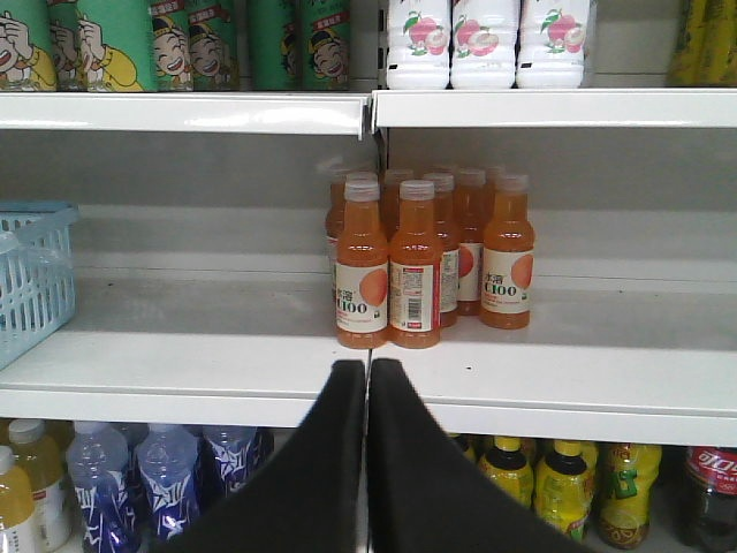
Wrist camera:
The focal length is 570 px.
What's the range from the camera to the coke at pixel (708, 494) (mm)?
About 733mm.
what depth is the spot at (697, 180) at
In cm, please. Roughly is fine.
The spot at (697, 180) sits about 82cm away.
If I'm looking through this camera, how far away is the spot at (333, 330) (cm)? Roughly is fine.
I'd say 74cm.
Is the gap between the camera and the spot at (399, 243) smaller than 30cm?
no
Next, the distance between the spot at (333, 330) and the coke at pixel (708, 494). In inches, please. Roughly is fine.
The distance is about 21in.
